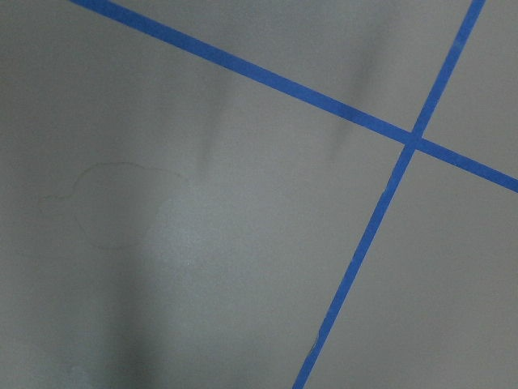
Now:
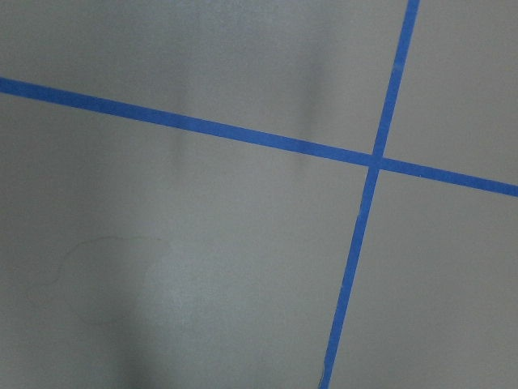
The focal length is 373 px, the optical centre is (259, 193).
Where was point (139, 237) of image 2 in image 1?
[160, 170]
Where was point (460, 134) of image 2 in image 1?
[505, 129]
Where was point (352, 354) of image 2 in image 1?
[347, 329]
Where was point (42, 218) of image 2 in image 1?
[66, 131]
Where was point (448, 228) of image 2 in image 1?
[471, 224]
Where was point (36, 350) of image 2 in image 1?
[40, 262]
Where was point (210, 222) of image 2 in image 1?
[233, 169]
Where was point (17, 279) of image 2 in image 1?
[32, 187]
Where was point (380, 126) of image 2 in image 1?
[426, 104]
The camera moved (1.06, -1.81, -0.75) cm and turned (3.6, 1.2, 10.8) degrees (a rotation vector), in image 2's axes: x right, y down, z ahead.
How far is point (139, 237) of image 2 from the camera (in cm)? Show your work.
Same point in image 1: (160, 170)
Lens distortion: small
With the camera's turn undone = (160, 170) rotated by (-3.6, -1.2, -10.8) degrees = (151, 213)
Shift in y = 213 - 237 = -24 px
Pixels from centre = 213 - 193 = 20 px
Depth = (focal length * move down - pixels from centre * move ahead) / shift = (373 * (-1.81) - 20 * (-0.75)) / (-24) = (-675.13 - (-15)) / (-24) = -660.13 / (-24) = 27.5 cm
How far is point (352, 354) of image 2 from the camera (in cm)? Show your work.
Same point in image 1: (347, 329)
Lens distortion: small
With the camera's turn undone = (347, 329) rotated by (-3.6, -1.2, -10.8) degrees = (367, 336)
Shift in y = 336 - 354 = -18 px
Pixels from centre = 336 - 193 = 143 px
Depth = (focal length * move down - pixels from centre * move ahead) / shift = (373 * (-1.81) - 143 * (-0.75)) / (-18) = (-675.13 - (-107.25)) / (-18) = -567.88 / (-18) = 31.5 cm
